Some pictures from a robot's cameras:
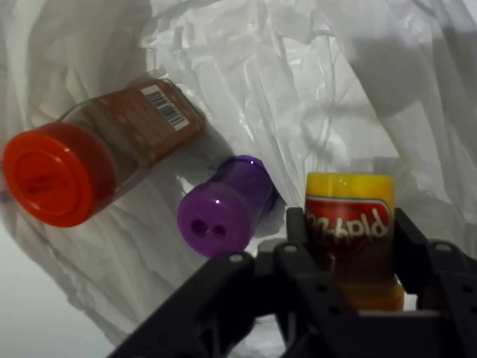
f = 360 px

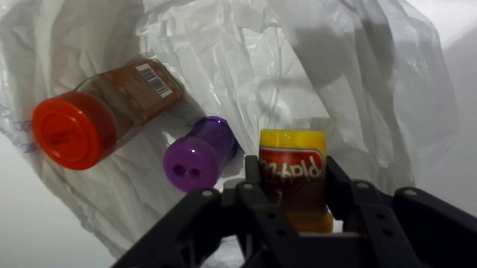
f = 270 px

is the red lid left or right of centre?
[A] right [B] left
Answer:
[B]
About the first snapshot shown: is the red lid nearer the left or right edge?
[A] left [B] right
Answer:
[A]
